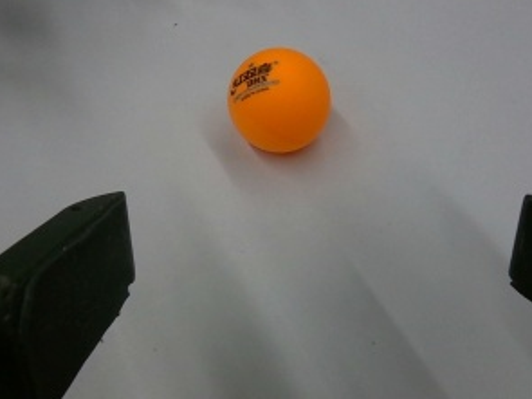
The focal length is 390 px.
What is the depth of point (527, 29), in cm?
20.6
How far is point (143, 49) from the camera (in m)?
0.195
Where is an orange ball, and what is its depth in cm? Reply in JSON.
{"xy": [278, 94], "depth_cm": 13.4}
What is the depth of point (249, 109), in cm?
13.8
